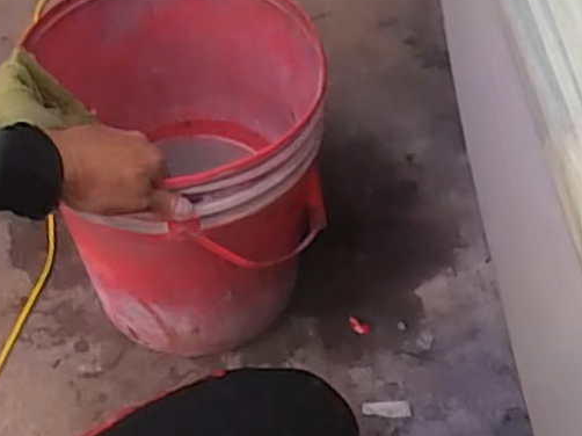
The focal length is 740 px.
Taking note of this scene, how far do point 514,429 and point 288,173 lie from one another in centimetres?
44.7

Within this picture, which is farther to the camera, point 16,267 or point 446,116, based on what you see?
point 446,116

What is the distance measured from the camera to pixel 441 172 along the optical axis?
1.164m

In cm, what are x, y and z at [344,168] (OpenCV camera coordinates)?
(8.5, -7.8, 117.2)

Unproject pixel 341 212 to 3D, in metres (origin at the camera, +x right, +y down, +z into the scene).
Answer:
(0.075, -0.008, 1.105)

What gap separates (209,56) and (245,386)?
44.1cm

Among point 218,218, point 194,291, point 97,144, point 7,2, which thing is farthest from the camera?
point 7,2

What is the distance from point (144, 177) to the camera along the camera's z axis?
0.595 metres

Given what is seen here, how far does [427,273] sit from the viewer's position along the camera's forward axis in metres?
1.038

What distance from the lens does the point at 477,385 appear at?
927mm

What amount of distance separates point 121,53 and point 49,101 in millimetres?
158

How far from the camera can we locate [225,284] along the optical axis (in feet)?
2.605

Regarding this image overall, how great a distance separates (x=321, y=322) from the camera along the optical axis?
97.2 centimetres

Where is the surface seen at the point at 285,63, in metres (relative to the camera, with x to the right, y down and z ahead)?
(-0.006, -0.178, 0.850)

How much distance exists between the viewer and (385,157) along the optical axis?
1191 mm

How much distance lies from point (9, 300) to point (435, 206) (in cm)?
62.2

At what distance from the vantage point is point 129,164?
59.1 centimetres

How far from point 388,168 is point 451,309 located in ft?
0.886

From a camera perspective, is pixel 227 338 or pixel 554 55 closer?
pixel 554 55

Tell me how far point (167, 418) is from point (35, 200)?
0.197 m

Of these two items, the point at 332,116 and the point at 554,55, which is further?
the point at 332,116

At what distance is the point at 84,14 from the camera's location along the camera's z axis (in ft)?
2.772

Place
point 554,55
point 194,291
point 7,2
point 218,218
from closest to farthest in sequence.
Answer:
point 554,55, point 218,218, point 194,291, point 7,2
